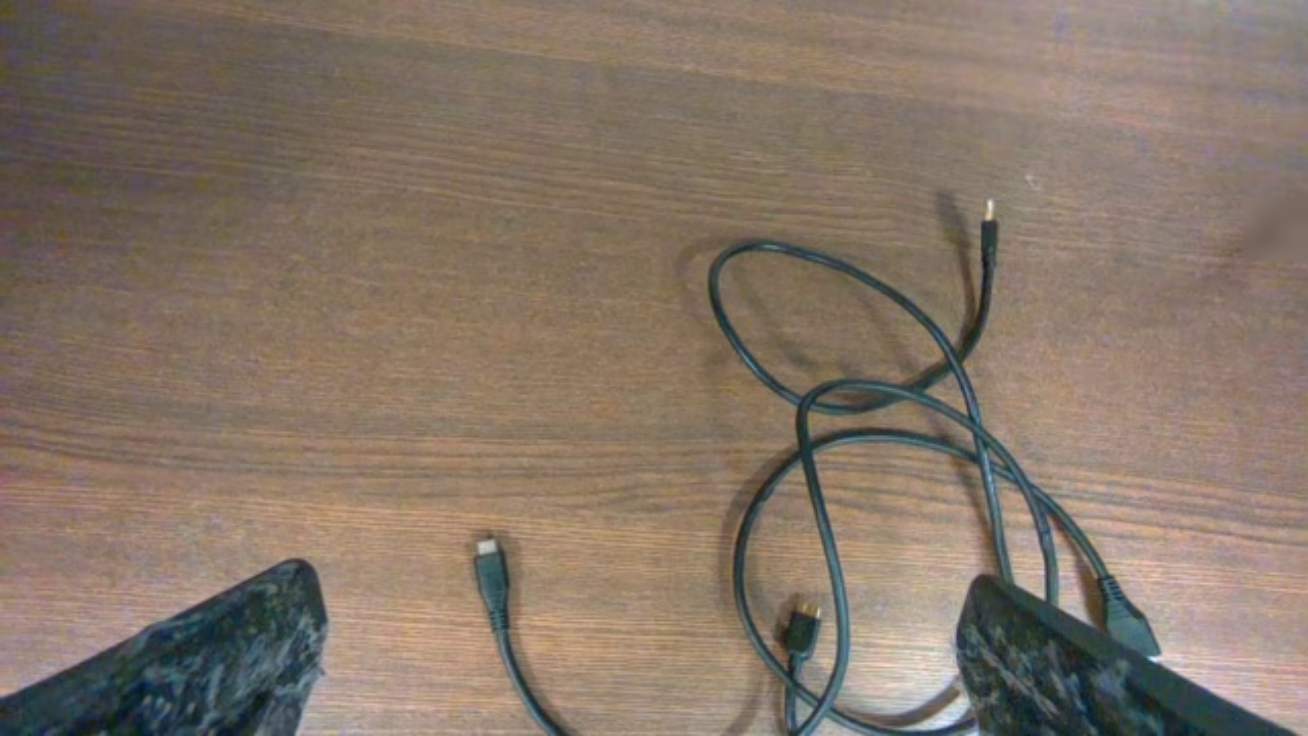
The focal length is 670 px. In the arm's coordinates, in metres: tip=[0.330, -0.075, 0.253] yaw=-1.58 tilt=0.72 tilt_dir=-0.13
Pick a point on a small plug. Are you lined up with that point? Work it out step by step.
Small plug: at (806, 616)
Where the gripper would land if lowered vertically: (601, 562)
Error right in the picture ≈ 0.108 m
Error up in the picture ≈ -0.027 m
Picture right, in the arm's axes = (cos(yaw), sin(yaw)) = (cos(-1.58), sin(-1.58)) = (-0.009, -1.000)
Picture up, in the arm's axes = (-sin(yaw), cos(yaw)) = (1.000, -0.009)
Move = error right × picture right + error up × picture up = 0.108 × (-0.009, -1.000) + (-0.027) × (1.000, -0.009) = (-0.028, -0.108) m
Goal = tip + move = (0.330, -0.075) + (-0.028, -0.108) = (0.302, -0.183) m
Length of the move = √((-0.028)² + (-0.108)²) = 0.112 m
Lined up (within 0.02 m)? 0.112 ≥ 0.02, so no
